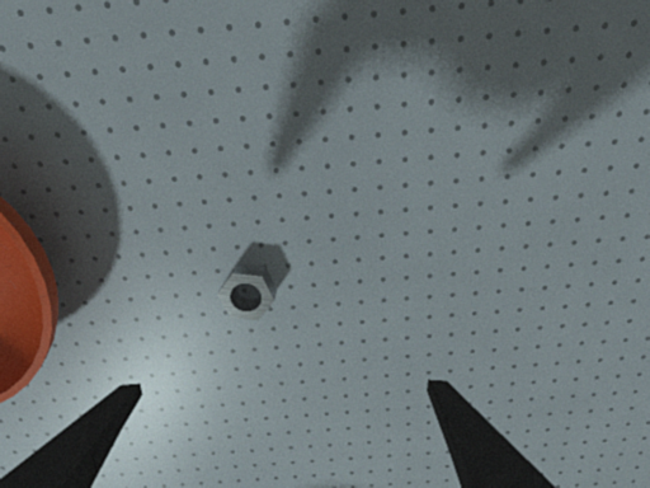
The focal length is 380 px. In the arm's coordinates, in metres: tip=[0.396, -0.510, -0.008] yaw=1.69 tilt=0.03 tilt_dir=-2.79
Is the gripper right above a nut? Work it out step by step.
Nut: at (244, 304)
Spot straight below the gripper: (297, 293)
Gap right in the picture ~ -0.021 m
Gap up in the picture ~ -0.002 m
Picture right, in the arm's axes = (cos(yaw), sin(yaw)) = (cos(1.69), sin(1.69)) = (-0.119, 0.993)
Picture up, in the arm's axes = (-sin(yaw), cos(yaw)) = (-0.993, -0.119)
Move = gap right * picture right + gap up * picture up = -0.021 * (-0.119, 0.993) + (-0.002) * (-0.993, -0.119) = (0.004, -0.021) m
Target = tip + move = (0.396, -0.510) + (0.004, -0.021) = (0.400, -0.531) m
Length of the move = sqrt(0.004**2 + (-0.021)**2) = 0.021 m
Lined up (within 0.02 m)? 0.021 >= 0.02, so no
